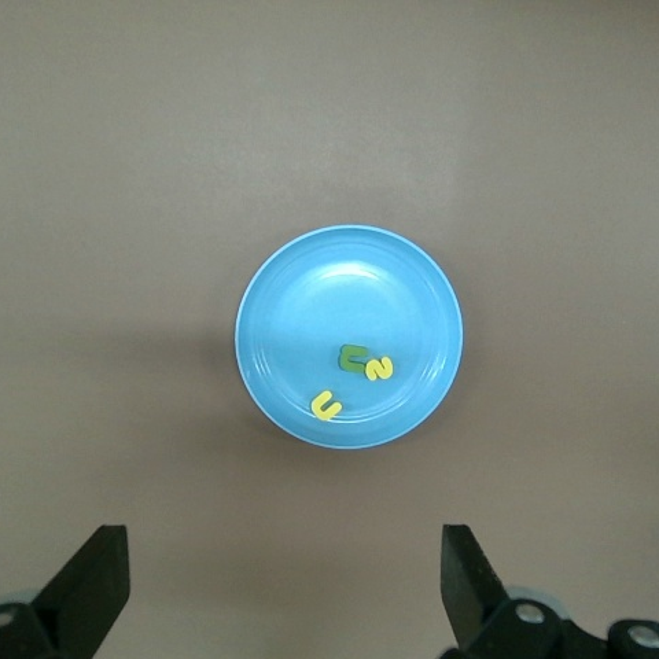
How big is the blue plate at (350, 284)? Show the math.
True span ~ 19.8 cm
Edges: (235, 337), (461, 337)
Span in the image = 461 - 235 = 226 px
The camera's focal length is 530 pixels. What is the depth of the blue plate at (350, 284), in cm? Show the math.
Depth = focal length * true span / span in the image = 530 * 19.8 / 226 = 46.4 cm
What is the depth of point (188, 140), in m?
0.452
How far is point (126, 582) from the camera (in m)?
0.150
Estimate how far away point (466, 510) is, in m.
0.521
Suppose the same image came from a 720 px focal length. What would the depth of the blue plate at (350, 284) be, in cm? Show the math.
Depth = focal length * true span / span in the image = 720 * 19.8 / 226 = 63.1 cm
